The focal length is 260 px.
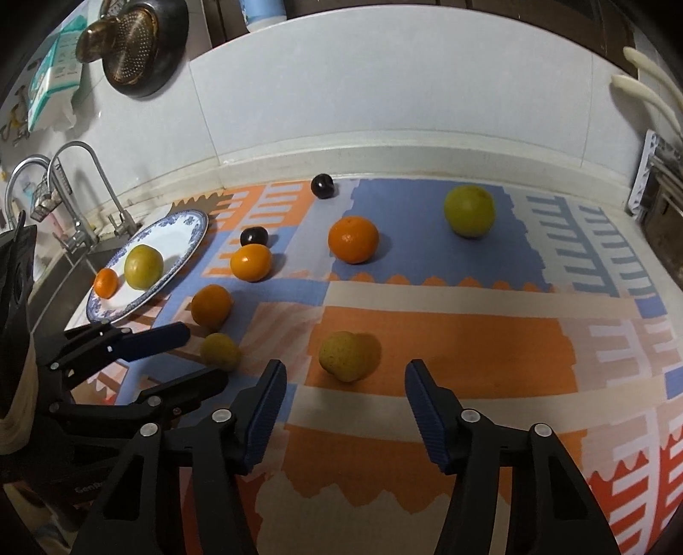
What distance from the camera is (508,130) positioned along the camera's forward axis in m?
0.25

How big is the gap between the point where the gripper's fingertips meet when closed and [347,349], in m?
0.01

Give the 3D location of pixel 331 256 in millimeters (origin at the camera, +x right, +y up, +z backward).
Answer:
(-12, 32, -224)

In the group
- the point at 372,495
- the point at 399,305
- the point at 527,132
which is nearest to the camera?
the point at 372,495

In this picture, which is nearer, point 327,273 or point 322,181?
point 327,273

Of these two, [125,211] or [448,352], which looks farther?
[125,211]

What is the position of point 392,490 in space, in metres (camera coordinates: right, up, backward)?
(0.023, -0.097, -0.102)

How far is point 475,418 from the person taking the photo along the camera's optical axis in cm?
7.1

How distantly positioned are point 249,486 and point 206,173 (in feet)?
1.47

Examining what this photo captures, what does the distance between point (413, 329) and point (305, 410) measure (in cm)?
8.3

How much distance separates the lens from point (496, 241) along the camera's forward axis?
211 millimetres

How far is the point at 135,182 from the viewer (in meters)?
0.41

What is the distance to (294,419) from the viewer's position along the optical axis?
0.442 ft

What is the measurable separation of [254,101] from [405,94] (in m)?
0.21

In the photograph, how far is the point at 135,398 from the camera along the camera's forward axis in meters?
0.15

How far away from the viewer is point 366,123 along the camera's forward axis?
0.29 metres

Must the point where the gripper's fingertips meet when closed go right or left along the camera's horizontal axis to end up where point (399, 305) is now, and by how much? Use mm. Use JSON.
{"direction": "right", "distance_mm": 36}

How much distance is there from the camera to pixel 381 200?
10.95 inches

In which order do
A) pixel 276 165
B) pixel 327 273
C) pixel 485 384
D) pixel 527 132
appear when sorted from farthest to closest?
pixel 276 165, pixel 527 132, pixel 327 273, pixel 485 384

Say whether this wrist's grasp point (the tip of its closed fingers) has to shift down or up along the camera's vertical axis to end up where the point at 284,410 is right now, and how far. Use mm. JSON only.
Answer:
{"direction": "down", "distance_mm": 31}

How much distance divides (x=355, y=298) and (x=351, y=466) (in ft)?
0.37

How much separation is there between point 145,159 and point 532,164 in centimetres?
67.3

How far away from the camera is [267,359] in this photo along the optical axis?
164 mm

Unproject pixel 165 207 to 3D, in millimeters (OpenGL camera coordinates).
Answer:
(-352, 170, -409)

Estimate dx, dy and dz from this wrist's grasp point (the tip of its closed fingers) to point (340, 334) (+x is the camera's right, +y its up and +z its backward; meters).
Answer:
(-0.004, 0.015, -0.014)

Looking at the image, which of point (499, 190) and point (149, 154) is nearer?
point (499, 190)

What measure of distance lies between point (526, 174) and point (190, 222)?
1.540ft
